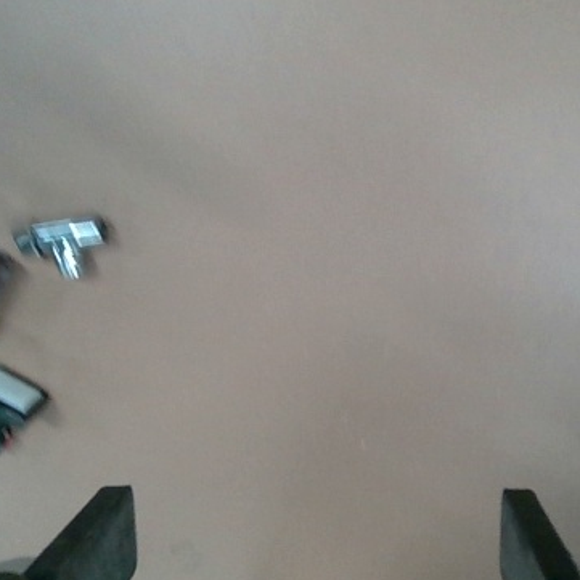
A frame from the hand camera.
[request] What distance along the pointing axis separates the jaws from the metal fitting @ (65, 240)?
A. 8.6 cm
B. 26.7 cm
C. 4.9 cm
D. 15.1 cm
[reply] B
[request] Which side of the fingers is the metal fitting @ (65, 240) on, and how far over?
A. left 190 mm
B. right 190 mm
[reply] A
